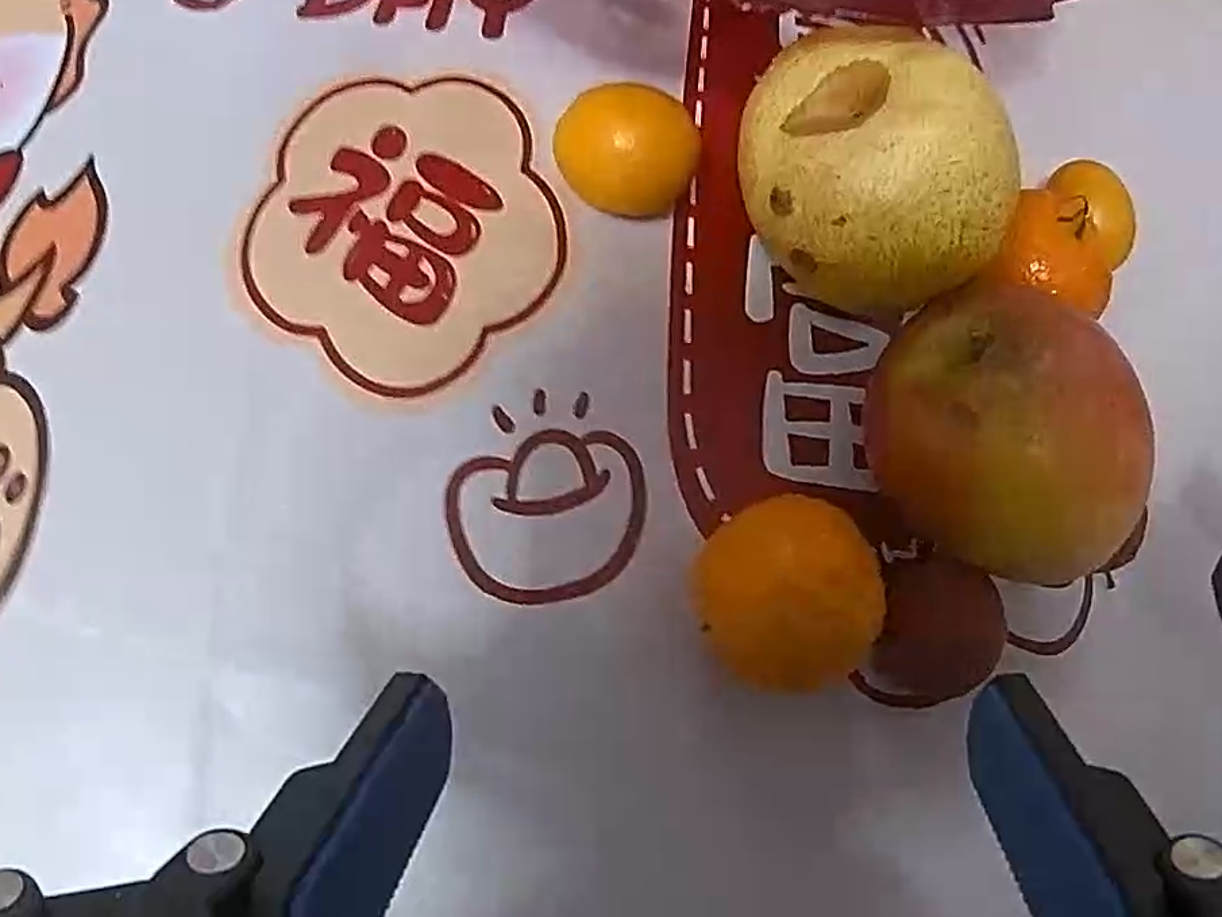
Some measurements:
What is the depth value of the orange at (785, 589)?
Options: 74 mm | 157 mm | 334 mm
157 mm

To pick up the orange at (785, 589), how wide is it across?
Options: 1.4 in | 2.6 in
1.4 in

